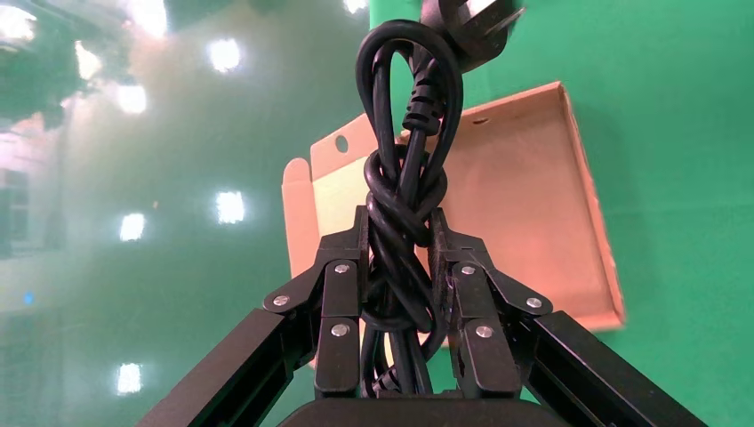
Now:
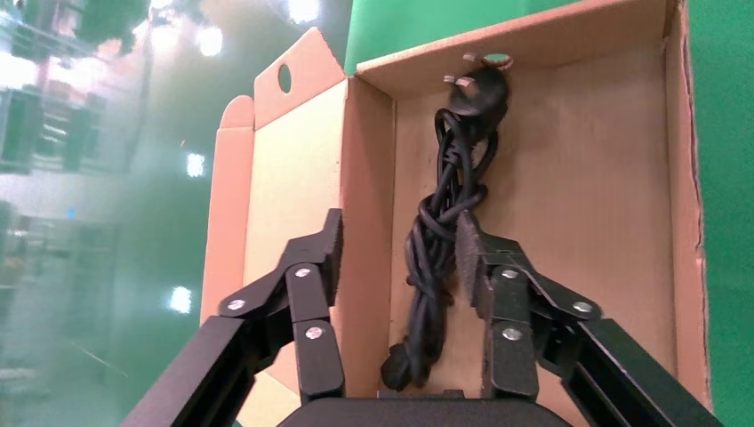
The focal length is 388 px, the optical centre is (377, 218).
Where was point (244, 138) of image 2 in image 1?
[305, 188]
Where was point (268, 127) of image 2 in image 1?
[324, 177]
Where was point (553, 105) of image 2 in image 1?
[516, 144]
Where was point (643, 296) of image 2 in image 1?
[580, 235]
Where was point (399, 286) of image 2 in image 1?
hidden
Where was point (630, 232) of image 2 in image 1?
[568, 205]
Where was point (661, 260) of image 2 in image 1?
[585, 215]
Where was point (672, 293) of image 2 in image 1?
[592, 231]
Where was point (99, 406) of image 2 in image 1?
out of view
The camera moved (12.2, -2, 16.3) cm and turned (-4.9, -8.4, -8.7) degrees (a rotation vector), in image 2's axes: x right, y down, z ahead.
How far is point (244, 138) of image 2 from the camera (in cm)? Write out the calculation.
Same point in image 1: (305, 188)
Lens distortion: small
Without the rotation = (305, 188) rotated by (4.9, 8.4, 8.7) degrees = (370, 149)
Shift in x = 370 − 244 = 126 px
Pixels from centre = 370 − 377 = -7 px
Depth = (focal length × move right − pixels from centre × move ahead) / shift = (388 × 12.2 − (-7) × 16.3) / 126 = (4733.6 − (-114.1)) / 126 = 4847.7 / 126 = 38.5 cm
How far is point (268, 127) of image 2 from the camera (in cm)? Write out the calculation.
Same point in image 1: (324, 177)
Lens distortion: small
Without the rotation = (324, 177) rotated by (4.9, 8.4, 8.7) degrees = (390, 140)
Shift in x = 390 − 268 = 122 px
Pixels from centre = 390 − 377 = 13 px
Depth = (focal length × move right − pixels from centre × move ahead) / shift = (388 × 12.2 − 13 × 16.3) / 122 = (4733.6 − 211.9) / 122 = 4521.7 / 122 = 37.1 cm
